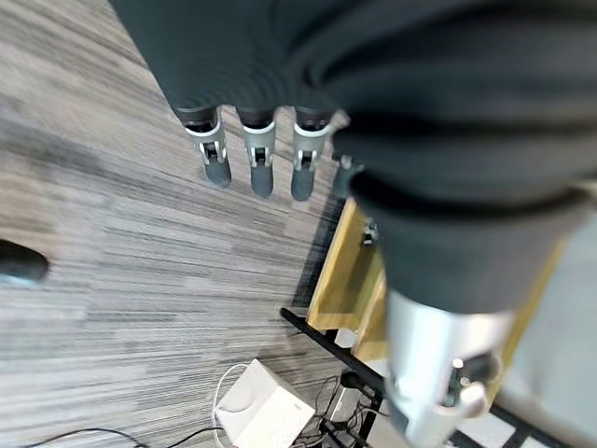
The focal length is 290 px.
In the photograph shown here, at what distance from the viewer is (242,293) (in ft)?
2.854

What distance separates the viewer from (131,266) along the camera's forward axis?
643 mm

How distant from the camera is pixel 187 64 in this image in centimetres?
6.8

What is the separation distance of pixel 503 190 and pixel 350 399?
158.2 centimetres

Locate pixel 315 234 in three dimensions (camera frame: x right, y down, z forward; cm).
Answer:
(3.7, -2.4, 100.5)

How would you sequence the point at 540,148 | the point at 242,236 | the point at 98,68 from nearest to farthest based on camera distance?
the point at 540,148
the point at 98,68
the point at 242,236

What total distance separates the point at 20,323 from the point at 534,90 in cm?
77.9

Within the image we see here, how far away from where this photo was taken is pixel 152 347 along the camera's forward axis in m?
0.733

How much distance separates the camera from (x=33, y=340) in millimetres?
563

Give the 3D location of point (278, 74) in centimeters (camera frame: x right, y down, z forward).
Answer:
(-0.6, -3.7, 6.4)

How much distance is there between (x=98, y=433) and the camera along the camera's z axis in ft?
2.302

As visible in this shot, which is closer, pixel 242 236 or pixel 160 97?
pixel 160 97

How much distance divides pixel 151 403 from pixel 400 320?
93.2 centimetres

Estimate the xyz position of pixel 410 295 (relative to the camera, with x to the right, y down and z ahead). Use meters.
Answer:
(0.022, 0.011, 0.061)

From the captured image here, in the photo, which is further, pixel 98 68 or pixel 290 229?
pixel 290 229

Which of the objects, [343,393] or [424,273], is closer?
[424,273]

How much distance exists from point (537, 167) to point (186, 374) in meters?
0.948

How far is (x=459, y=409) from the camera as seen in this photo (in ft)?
0.207

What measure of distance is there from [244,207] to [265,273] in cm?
22.7

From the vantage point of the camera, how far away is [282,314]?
98.3cm

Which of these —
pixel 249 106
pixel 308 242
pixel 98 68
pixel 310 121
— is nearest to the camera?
pixel 249 106

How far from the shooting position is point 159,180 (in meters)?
0.627

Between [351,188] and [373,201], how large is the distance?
1.1 cm
